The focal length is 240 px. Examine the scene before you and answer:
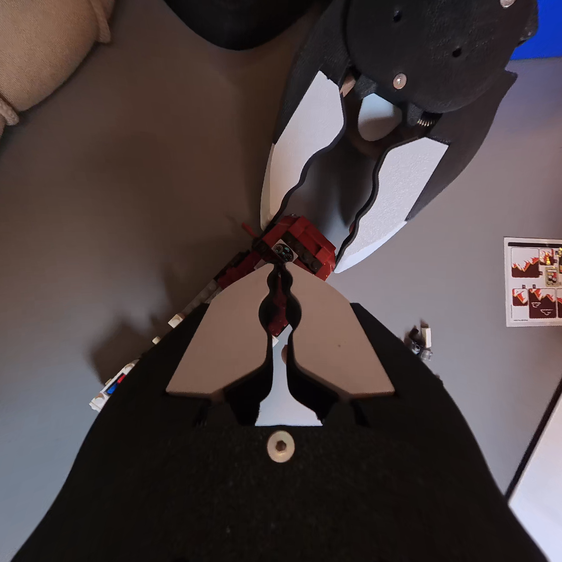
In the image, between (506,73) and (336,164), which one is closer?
(506,73)

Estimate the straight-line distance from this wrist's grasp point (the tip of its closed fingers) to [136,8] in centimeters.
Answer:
22.8

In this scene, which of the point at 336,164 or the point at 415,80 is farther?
the point at 336,164

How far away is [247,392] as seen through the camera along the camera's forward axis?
0.225ft

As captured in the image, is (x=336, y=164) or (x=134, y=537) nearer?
(x=134, y=537)

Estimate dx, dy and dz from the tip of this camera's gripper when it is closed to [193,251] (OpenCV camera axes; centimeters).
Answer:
(-6.6, -1.4, 3.5)

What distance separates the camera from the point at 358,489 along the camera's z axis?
0.143ft

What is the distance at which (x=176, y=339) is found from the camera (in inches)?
3.13

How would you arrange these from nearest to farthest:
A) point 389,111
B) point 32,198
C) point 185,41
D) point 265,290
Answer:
point 265,290, point 389,111, point 32,198, point 185,41

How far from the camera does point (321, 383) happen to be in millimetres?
66

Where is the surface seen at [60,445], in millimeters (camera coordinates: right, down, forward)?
(-150, 112, 160)

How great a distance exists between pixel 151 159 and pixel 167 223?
0.049 m

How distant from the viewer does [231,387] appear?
0.213 ft

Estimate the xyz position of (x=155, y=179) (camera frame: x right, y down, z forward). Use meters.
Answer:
(-0.094, -0.076, 0.176)

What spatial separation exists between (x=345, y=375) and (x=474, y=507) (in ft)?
0.109

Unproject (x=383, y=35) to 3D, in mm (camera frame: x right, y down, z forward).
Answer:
(46, -111, 106)

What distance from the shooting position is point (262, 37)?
187mm

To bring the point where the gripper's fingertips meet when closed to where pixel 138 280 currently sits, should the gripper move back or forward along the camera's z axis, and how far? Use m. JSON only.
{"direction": "forward", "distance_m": 0.028}

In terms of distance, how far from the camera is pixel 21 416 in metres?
0.157

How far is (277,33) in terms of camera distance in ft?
0.632

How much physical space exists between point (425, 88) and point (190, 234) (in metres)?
0.162

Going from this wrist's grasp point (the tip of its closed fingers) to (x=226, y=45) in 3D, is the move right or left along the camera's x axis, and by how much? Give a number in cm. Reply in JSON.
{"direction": "left", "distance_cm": 4.2}

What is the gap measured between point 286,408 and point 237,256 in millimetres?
125

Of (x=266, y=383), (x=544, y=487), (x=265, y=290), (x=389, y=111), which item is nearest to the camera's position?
(x=266, y=383)

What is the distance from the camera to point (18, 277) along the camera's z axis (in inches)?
6.29

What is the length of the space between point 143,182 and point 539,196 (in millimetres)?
360

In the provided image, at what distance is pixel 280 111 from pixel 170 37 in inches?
5.31
